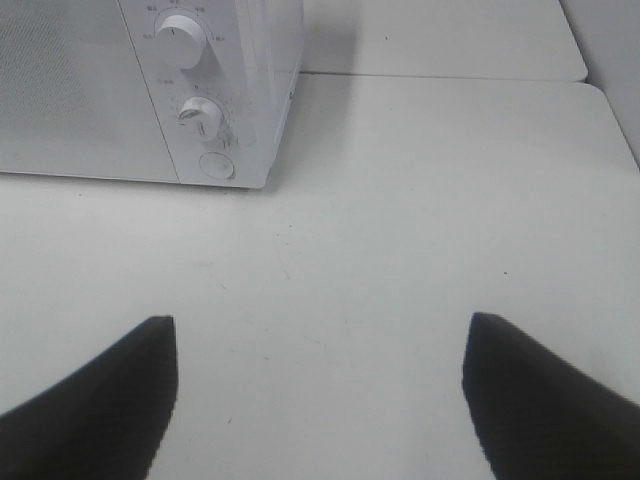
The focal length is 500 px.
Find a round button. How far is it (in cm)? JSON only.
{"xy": [216, 165], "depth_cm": 50.1}
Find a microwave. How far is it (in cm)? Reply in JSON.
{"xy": [145, 90], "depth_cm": 44.2}
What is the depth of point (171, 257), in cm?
48.4
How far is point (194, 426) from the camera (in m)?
0.38
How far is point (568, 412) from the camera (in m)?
0.08
